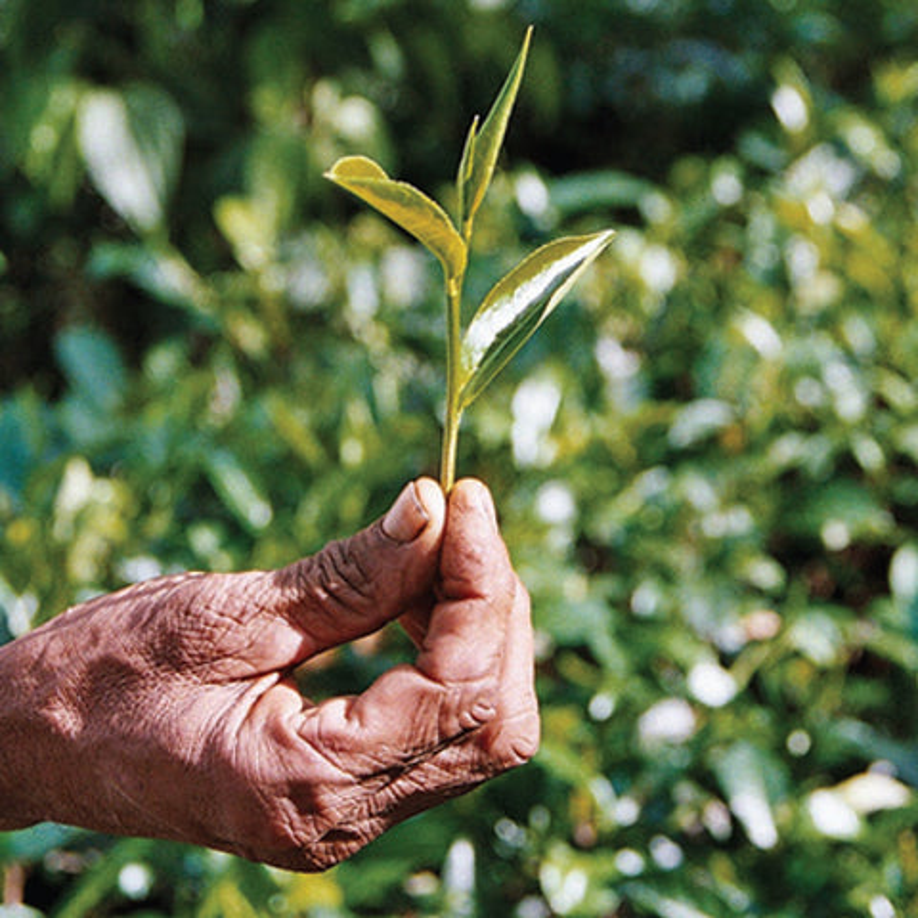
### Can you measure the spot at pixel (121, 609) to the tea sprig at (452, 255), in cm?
14.3 centimetres

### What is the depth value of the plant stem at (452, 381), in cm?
49.9 centimetres

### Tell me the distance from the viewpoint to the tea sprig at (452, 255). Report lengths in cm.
48.1 centimetres

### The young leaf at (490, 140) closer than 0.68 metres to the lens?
yes

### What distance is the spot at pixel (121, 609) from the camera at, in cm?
53.6 centimetres

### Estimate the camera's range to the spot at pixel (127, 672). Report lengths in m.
0.525 metres

